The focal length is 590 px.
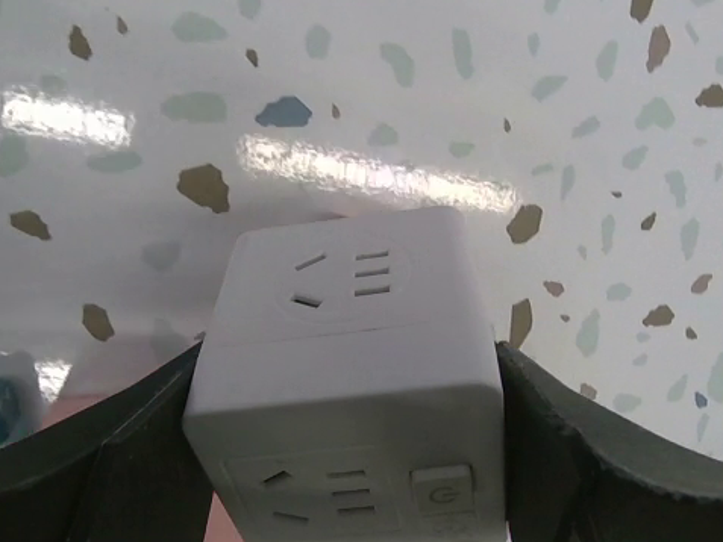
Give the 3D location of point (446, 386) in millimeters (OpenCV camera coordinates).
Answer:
(15, 20, 101)

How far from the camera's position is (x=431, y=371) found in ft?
0.340

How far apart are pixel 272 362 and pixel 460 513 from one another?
0.162 feet

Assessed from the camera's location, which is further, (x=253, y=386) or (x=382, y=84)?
(x=382, y=84)

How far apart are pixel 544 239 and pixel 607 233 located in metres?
0.033

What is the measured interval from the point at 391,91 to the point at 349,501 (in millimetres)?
154

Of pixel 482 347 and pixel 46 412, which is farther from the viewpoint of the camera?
pixel 46 412

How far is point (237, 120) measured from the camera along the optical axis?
0.207 metres

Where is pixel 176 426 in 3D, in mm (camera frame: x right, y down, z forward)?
(-33, 28, 110)

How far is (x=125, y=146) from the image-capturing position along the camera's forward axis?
19.8cm

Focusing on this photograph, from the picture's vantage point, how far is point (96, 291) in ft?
0.667

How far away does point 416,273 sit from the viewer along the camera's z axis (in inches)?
4.95

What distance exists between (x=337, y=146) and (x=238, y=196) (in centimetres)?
4.0

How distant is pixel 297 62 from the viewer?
21.0cm

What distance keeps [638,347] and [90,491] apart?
0.260 metres

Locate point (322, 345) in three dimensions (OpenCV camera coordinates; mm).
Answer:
(-7, 14, 113)

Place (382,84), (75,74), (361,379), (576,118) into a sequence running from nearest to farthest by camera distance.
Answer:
(361,379) < (75,74) < (382,84) < (576,118)

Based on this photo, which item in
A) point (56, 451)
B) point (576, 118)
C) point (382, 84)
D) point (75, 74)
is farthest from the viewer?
point (576, 118)

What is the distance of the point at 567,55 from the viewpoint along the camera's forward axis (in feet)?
0.789

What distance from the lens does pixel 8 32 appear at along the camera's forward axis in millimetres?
183

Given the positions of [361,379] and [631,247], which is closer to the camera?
[361,379]

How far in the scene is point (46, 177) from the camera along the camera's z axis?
193 millimetres

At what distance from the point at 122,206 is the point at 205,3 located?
0.242 ft
